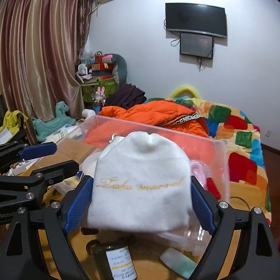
- Compare the depth of the spot at x=56, y=63 and the white drawstring pouch at x=141, y=172. Which is farther?
= spot at x=56, y=63
- Compare the depth of the spot at x=36, y=99 and the spot at x=169, y=152. Which is farther?
= spot at x=36, y=99
- Compare the depth of the spot at x=195, y=60 and the spot at x=200, y=208. Which is farther?
= spot at x=195, y=60
- Compare the depth of the spot at x=85, y=169 and the spot at x=205, y=97. Which is farther?
= spot at x=205, y=97
